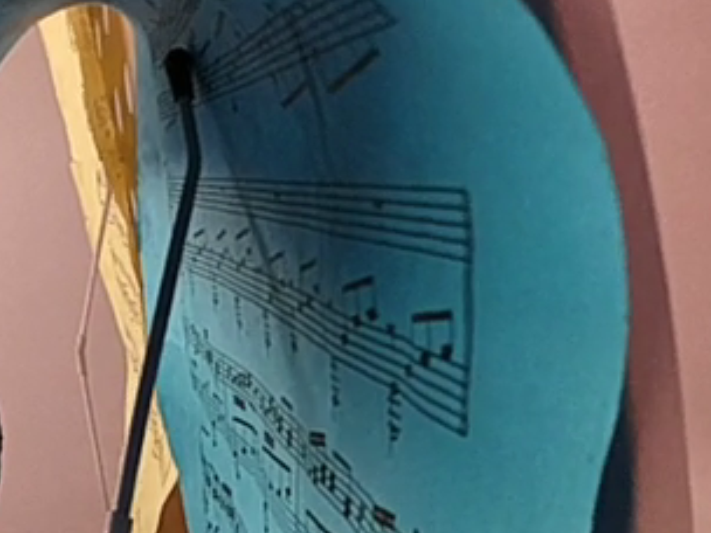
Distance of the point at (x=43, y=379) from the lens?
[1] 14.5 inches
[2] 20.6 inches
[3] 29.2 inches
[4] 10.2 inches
3
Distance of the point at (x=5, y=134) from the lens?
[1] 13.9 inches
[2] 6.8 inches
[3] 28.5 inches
3
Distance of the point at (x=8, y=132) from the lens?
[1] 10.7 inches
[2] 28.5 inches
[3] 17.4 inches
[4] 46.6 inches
2
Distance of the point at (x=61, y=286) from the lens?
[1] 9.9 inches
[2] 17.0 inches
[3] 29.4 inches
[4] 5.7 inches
3
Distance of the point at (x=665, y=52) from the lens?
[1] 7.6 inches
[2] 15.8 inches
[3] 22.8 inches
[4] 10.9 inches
3
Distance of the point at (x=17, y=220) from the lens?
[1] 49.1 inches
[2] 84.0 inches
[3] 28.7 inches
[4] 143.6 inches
3
